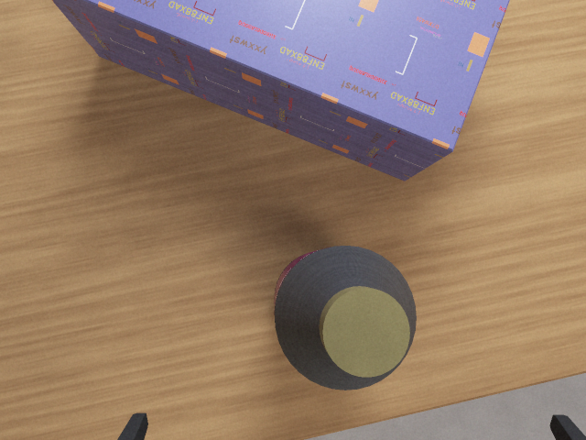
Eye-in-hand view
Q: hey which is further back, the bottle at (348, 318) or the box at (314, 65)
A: The box
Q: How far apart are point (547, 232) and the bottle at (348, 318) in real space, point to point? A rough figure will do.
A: Roughly 22 cm
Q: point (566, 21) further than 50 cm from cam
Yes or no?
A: No
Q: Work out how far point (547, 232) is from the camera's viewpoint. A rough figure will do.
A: Roughly 32 cm
